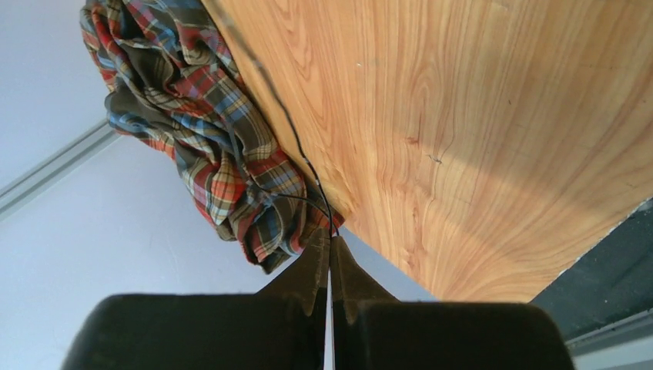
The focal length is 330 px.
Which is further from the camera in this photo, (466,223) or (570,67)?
(466,223)

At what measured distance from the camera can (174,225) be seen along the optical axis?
493 millimetres

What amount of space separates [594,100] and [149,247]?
1.736 ft

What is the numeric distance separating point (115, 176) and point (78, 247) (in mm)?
128

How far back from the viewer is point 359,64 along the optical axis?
0.509 feet

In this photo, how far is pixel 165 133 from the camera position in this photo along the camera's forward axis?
1.220 feet

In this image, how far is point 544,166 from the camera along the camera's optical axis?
120mm

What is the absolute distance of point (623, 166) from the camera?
0.099m

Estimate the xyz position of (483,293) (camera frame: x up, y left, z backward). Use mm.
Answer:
(-78, -112, -245)

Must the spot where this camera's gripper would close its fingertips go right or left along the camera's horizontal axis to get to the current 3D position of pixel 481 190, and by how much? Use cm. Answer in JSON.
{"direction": "right", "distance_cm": 7.2}

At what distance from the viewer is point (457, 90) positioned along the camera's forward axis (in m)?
0.125

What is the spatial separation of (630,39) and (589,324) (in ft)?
0.609

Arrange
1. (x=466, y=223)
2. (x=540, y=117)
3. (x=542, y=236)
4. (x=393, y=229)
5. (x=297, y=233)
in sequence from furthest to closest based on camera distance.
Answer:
(x=297, y=233) → (x=393, y=229) → (x=466, y=223) → (x=542, y=236) → (x=540, y=117)

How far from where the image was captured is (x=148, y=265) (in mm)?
467

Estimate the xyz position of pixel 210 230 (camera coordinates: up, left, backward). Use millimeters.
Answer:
(-60, 175, -477)

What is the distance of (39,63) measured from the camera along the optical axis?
52.0cm

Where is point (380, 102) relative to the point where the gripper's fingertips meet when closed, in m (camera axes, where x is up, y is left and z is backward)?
(0.061, -0.025, -0.016)

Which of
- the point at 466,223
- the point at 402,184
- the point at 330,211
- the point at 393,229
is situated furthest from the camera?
the point at 330,211

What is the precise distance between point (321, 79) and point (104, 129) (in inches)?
23.89

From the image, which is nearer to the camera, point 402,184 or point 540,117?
point 540,117

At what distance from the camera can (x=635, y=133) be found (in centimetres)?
9.0

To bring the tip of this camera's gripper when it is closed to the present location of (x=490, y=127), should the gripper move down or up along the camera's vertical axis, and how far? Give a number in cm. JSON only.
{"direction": "up", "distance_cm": 4.2}

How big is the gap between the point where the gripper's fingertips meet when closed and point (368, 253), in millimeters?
250

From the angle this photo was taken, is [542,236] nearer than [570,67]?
No

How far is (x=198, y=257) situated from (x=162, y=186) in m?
0.156

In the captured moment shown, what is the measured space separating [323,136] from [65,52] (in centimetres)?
54.5

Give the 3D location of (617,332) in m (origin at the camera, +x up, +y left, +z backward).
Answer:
(-0.075, -0.149, -0.172)
